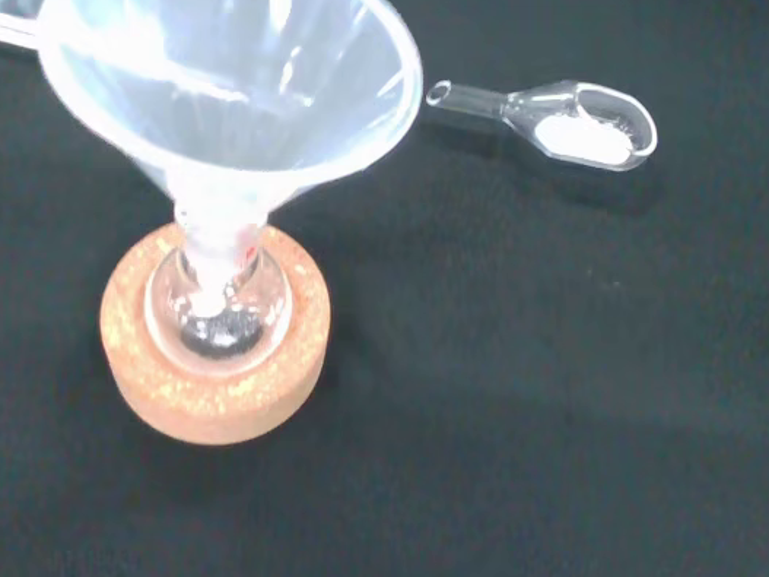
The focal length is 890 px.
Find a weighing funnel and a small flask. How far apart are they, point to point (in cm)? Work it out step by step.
Weighing funnel: pixel (582, 126), depth ≈ 41.5 cm
Small flask: pixel (216, 314), depth ≈ 30.1 cm
Difference in the image plane ≈ 16.4 cm
Depth difference = 41.5 − 30.1 = 11.4 cm
Total distance = √(difference in the image plane² + depth difference²) = √(16.4² + 11.4²) = 20.0 cm
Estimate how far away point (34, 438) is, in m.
0.31
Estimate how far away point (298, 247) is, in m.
0.34
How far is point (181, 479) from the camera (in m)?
0.32
